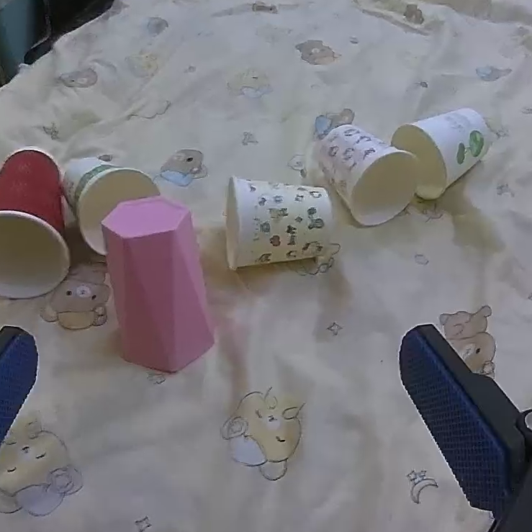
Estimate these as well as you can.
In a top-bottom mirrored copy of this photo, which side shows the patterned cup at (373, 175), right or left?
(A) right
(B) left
A
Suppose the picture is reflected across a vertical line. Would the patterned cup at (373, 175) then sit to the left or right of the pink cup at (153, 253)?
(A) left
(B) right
A
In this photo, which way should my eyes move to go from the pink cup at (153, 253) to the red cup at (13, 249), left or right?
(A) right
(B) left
B
